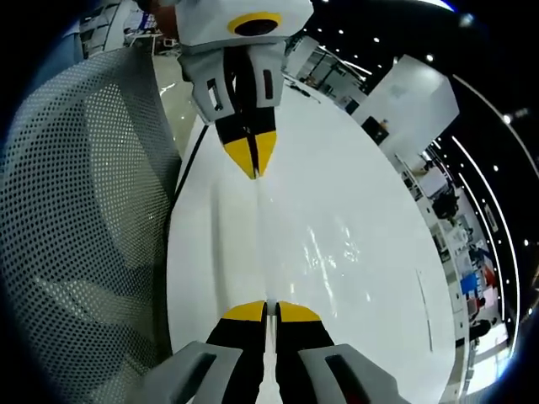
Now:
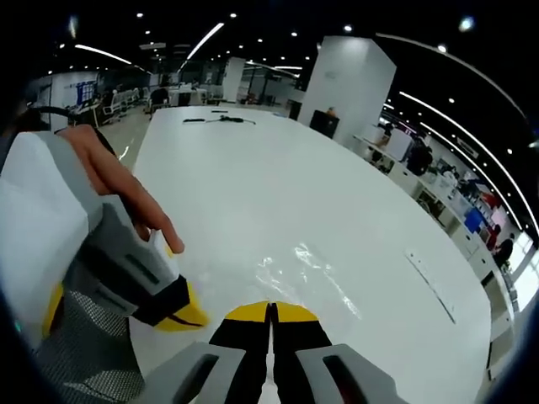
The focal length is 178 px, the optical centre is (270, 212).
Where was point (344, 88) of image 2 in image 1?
[404, 109]
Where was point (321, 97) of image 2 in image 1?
[380, 106]
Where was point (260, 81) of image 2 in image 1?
[325, 68]
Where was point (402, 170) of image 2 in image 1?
[427, 206]
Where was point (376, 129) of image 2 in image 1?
[418, 158]
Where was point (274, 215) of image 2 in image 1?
[333, 184]
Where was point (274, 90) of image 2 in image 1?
[334, 82]
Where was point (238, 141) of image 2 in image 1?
[306, 112]
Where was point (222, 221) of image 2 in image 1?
[293, 168]
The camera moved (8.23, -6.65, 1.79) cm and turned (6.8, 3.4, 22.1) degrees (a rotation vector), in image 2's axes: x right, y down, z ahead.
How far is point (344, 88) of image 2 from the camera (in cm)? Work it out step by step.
Match in image 1: (404, 109)
Lens distortion: too large to triangulate
Depth ≈ 187.1 cm
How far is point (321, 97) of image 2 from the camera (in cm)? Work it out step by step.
Match in image 1: (380, 106)
Lens distortion: too large to triangulate
Depth ≈ 213.7 cm
